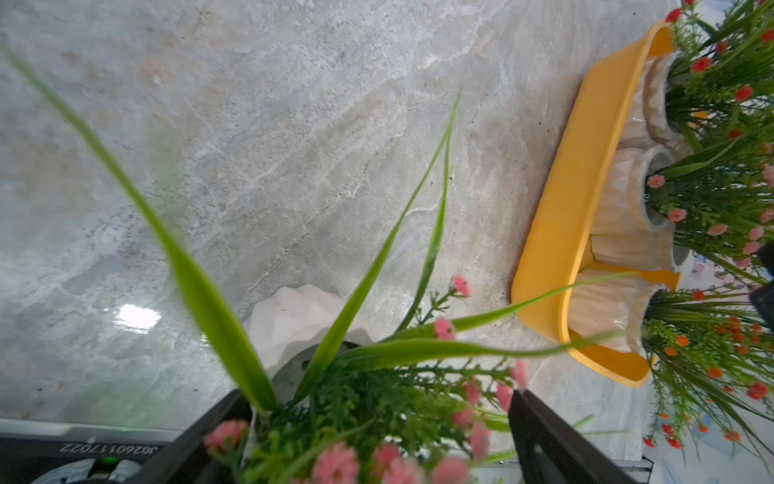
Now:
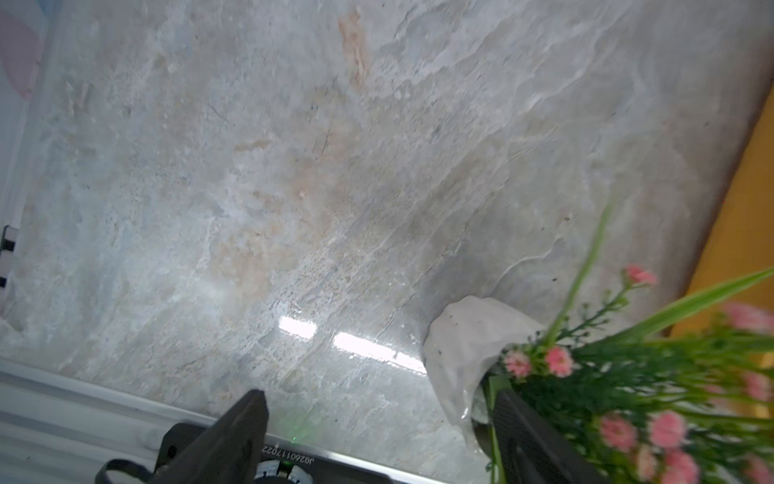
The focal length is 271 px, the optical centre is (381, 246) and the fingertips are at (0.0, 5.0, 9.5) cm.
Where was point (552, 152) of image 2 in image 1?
[442, 113]
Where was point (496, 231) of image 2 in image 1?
[393, 178]
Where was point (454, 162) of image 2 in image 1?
[357, 96]
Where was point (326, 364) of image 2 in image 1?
[184, 317]
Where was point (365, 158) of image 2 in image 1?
[255, 59]
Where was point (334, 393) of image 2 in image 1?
[195, 354]
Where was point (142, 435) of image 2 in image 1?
out of view
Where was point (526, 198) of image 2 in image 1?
[420, 151]
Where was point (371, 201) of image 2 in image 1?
[259, 114]
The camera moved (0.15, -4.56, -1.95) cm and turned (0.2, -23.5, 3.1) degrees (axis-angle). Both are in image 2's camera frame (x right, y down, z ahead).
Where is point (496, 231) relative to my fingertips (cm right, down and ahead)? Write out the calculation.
Same point in image 1: (393, 178)
Lens distortion: small
Corrected for the turn = (393, 178) rotated by (-0.2, 23.5, -3.1) degrees = (509, 168)
Disparity in y = 168 - 231 = -63 px
Pixels from centre = 168 - 246 = -78 px
Depth = (focal length · move down - pixels from centre · move ahead) / disparity = (271 · (-4.56) - (-78) · (-1.95)) / (-63) = (-1235.76 - 152.1) / (-63) = -1387.86 / (-63) = 22.0 cm
Right of the camera = (x - centre x) · depth / focal length = (496 - 381) · 22.0 / 271 = 9.3 cm
Down from the camera = (y - centre y) · depth / focal length = (231 - 246) · 22.0 / 271 = -1.2 cm
From the fingertips = (right, down, depth) - fingertips = (9.3, -1.2, 22.0) - (0.0, 5.0, 9.5) = (9.3, -6.2, 12.5) cm
Between the fingers? no
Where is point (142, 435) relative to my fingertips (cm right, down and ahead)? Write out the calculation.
Same point in image 1: out of view, so can't triangulate
Depth ≈ 21.9 cm
Right of the camera ≈ -19.4 cm
Down from the camera ≈ 14.4 cm
From the fingertips = (right, down, depth) - fingertips = (-19.4, 14.4, 21.9) - (0.0, 5.0, 9.5) = (-19.4, 9.4, 12.4) cm
Between the fingers? no
